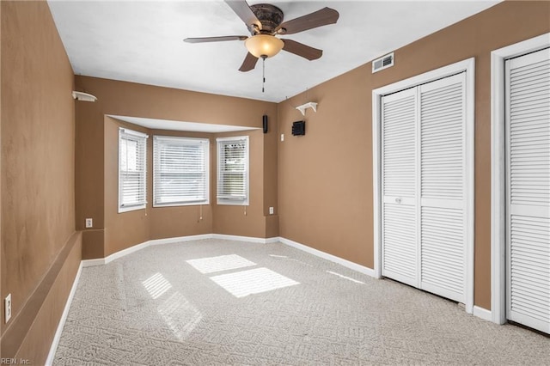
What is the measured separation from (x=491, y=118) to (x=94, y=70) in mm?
4696

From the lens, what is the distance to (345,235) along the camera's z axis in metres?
4.46

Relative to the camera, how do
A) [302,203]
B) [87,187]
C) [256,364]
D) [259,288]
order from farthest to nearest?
[302,203] → [87,187] → [259,288] → [256,364]

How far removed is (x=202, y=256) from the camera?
496 centimetres

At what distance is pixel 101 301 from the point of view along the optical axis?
3188 millimetres

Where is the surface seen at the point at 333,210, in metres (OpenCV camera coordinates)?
(0.87, 0.42, 4.71)

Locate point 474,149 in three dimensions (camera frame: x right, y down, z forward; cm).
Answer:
(180, -30, 285)

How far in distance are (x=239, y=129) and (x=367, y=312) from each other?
4108 mm

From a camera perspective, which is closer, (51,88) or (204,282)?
(51,88)

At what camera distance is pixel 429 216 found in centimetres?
332

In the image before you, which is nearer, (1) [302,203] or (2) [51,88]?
(2) [51,88]

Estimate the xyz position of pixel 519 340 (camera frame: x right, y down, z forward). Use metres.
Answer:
(1.87, 1.21, 2.41)

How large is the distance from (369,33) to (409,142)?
124 cm

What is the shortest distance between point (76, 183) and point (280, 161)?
3.34m

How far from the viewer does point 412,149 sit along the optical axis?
11.5 feet

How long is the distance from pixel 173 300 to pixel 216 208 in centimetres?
325

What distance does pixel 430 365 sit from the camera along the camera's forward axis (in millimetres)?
2105

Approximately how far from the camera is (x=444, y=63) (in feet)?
10.2

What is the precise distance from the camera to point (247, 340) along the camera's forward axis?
2.43m

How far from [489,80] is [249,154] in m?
4.14

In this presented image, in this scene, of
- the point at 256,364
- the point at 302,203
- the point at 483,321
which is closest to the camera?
the point at 256,364

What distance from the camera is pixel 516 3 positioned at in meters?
2.55
